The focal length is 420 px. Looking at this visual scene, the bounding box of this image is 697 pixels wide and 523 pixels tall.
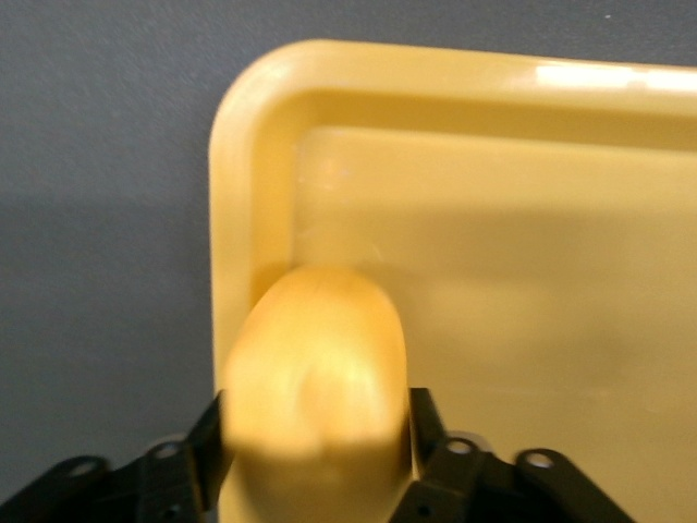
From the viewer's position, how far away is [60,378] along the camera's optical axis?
195 mm

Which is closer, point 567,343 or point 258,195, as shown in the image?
point 258,195

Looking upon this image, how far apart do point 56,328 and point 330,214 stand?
0.14 m

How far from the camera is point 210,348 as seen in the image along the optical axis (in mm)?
192

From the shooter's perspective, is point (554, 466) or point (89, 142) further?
point (89, 142)

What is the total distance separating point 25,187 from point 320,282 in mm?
134

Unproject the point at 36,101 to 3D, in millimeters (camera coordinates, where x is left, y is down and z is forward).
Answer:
(122, -64, 162)

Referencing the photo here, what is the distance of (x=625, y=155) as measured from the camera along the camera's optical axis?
16.4cm

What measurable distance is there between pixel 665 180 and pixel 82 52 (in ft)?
0.76

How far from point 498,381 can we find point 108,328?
178mm

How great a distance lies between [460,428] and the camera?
19.7cm

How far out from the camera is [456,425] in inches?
7.74

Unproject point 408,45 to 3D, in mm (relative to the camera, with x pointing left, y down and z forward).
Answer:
(-21, -83, 158)

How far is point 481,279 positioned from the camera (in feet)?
0.58

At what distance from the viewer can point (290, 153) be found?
15.6cm

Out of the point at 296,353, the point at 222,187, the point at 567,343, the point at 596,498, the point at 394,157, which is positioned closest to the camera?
the point at 596,498

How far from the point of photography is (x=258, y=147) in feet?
0.46

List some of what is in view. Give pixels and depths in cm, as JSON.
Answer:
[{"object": "flat yellow-orange plastic tray", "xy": [512, 98], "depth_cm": 13.6}, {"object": "lumpy yellow-orange oval potato", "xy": [317, 376], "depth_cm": 11.8}]
